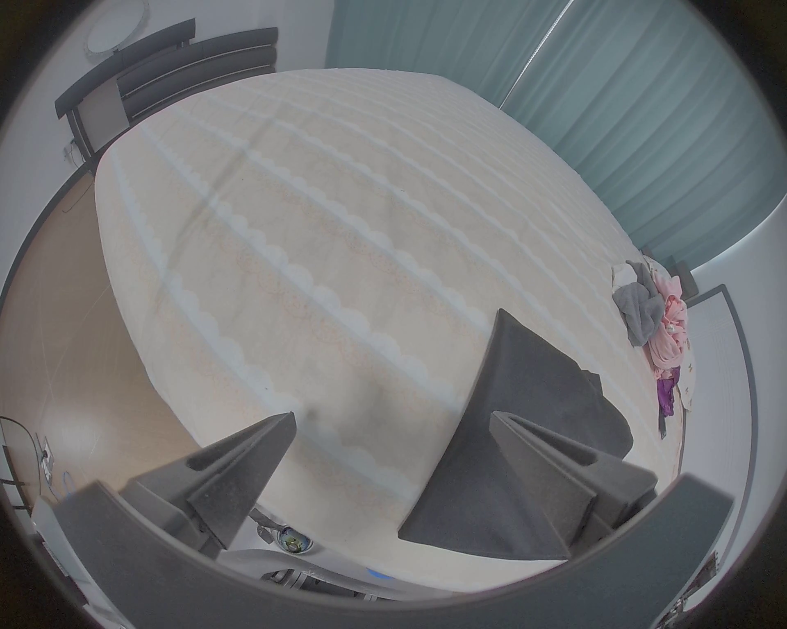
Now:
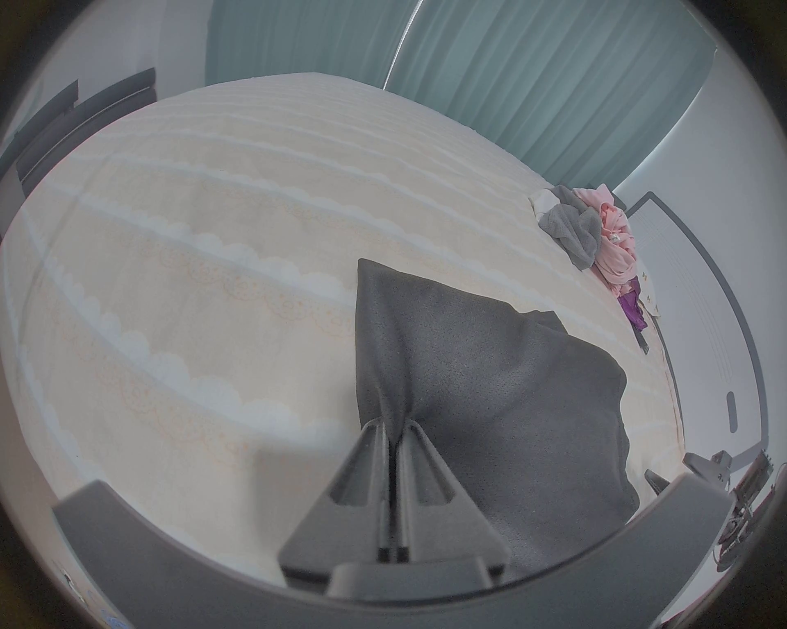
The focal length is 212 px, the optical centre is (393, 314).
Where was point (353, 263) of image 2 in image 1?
[495, 308]
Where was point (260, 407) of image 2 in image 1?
[438, 382]
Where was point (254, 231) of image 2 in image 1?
[438, 262]
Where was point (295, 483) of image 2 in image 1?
[445, 429]
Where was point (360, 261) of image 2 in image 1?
[501, 310]
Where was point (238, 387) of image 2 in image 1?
[428, 367]
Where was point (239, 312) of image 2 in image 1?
[432, 321]
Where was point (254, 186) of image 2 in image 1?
[431, 218]
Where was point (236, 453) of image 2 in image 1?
[420, 405]
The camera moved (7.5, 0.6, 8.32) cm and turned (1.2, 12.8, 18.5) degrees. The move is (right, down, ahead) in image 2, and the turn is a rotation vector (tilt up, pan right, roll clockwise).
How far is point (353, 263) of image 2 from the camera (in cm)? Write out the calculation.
In image 1: (495, 308)
Lens distortion: small
With the camera's turn undone = (495, 308) rotated by (-1.2, -12.8, -18.5) degrees = (436, 290)
Disparity in x = 436 - 353 = 83 px
Pixels from centre = 436 - 393 = 43 px
Depth = (focal length * move right - pixels from centre * move ahead) / disparity = (212 * 7.5 - 43 * 8.32) / 83 = (1590 - 357.76) / 83 = 1232.24 / 83 = 14.8 cm
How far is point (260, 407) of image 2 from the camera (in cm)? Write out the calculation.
In image 1: (438, 382)
Lens distortion: too large to triangulate
Depth: about 8.2 cm
